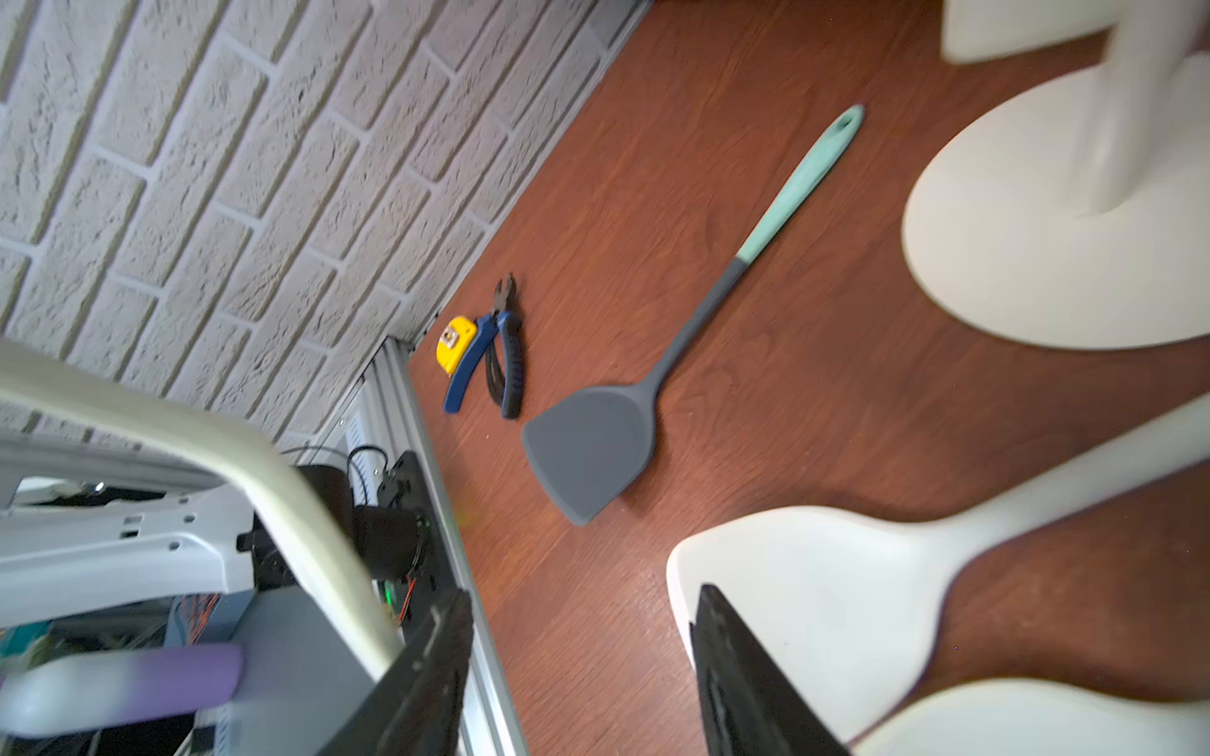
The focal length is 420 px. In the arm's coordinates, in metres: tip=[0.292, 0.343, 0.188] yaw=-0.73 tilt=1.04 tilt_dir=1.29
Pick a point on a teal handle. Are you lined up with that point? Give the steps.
Teal handle: at (834, 140)
Going straight down, the gripper lands at: (771, 596)
Gap right in the image ≈ 0.076 m
Gap up in the image ≈ 0.248 m
Image right, in the arm's axes = (cos(yaw), sin(yaw)) = (cos(-0.73), sin(-0.73)) = (0.745, -0.667)
Image up, in the arm's axes = (-sin(yaw), cos(yaw)) = (0.667, 0.745)
Move = gap right * image right + gap up * image up = 0.076 * (0.745, -0.667) + 0.248 * (0.667, 0.745) = (0.222, 0.134) m
Target = tip + move = (0.292, 0.343) + (0.222, 0.134) = (0.514, 0.477) m
Length of the move = sqrt(0.222^2 + 0.134^2) = 0.259 m
Lined up (within 0.02 m)? 0.259 >= 0.02, so no
